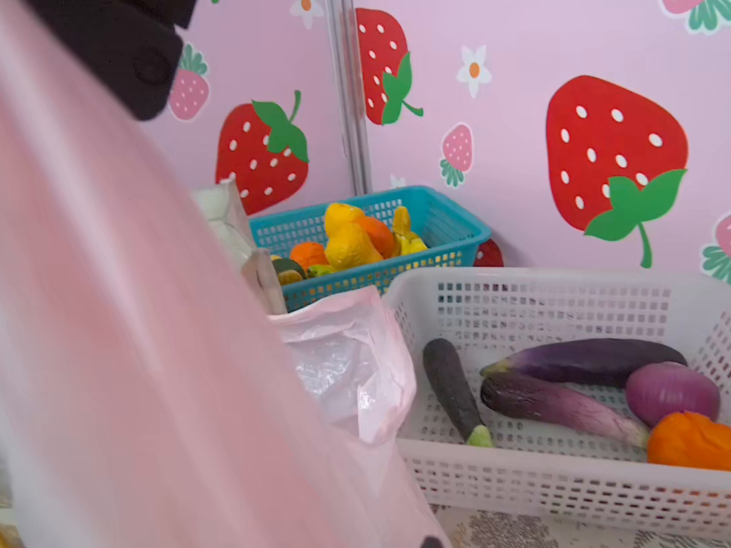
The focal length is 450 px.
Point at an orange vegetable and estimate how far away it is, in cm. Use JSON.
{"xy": [688, 441], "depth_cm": 34.7}
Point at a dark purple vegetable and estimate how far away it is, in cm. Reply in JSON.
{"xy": [520, 396], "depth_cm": 43.7}
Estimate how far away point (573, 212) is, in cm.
59.1
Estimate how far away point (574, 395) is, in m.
0.427
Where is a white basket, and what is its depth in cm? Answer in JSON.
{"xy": [568, 474], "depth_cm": 28.7}
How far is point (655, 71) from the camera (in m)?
0.462
